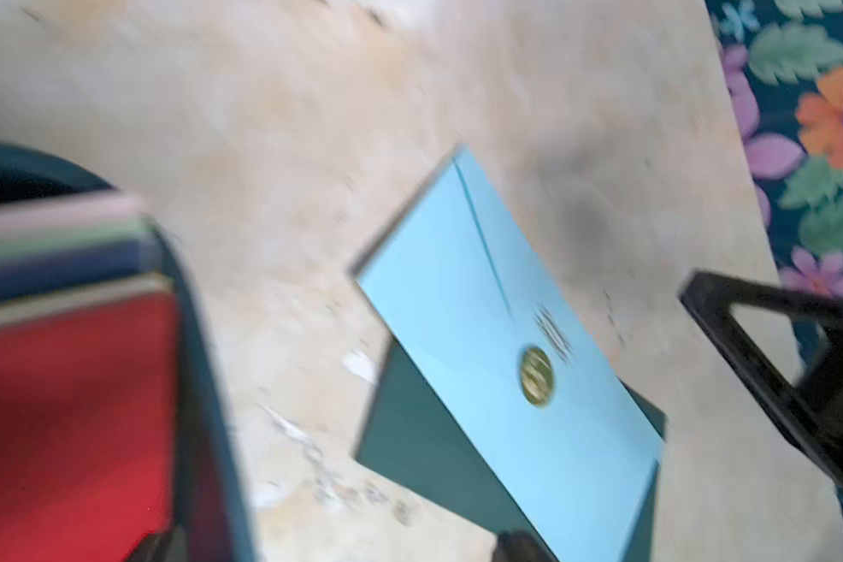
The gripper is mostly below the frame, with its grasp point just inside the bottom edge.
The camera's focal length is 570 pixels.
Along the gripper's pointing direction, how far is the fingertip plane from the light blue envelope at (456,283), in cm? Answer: 19.0
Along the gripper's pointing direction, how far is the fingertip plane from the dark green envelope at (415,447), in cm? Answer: 13.0
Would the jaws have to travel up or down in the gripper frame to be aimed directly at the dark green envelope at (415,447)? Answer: down
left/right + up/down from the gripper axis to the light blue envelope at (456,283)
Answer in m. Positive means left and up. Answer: (-0.055, -0.066)
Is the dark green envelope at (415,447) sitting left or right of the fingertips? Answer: right
